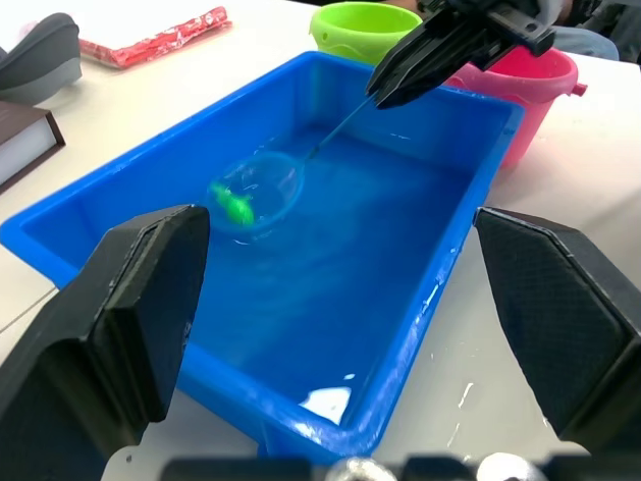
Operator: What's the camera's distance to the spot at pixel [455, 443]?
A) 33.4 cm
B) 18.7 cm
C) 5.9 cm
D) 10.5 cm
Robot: B
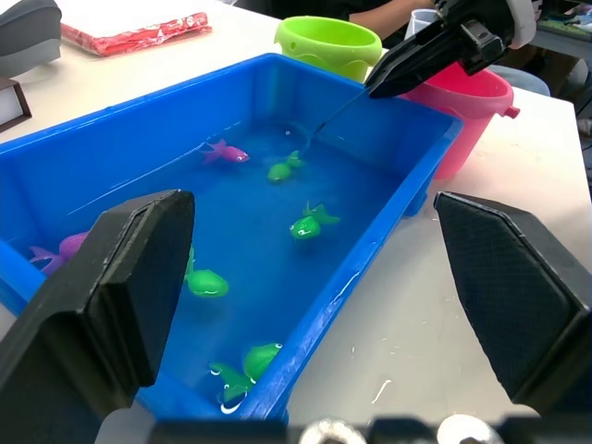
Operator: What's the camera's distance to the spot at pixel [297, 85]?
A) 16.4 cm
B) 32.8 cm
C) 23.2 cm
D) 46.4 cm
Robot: B
